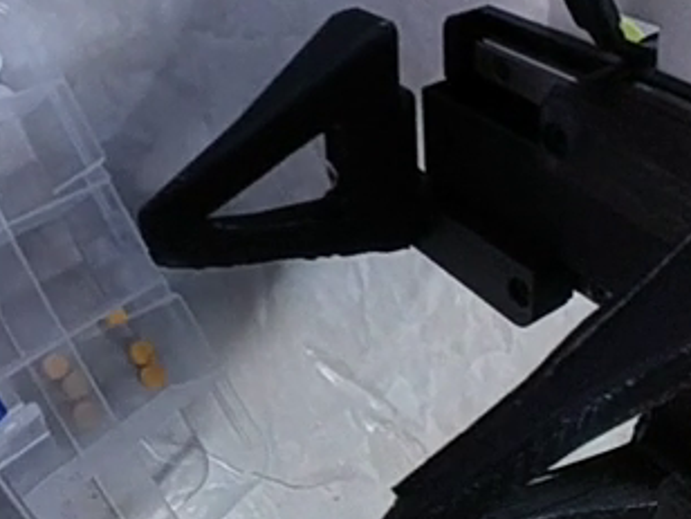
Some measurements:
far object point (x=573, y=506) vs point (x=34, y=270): Point (x=34, y=270).
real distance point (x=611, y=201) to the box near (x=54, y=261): 12.3 cm.
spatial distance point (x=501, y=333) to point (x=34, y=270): 19.8 cm.
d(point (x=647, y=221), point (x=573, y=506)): 5.6 cm.
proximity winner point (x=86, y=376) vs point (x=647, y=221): Point (x=647, y=221).
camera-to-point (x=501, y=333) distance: 31.5 cm.
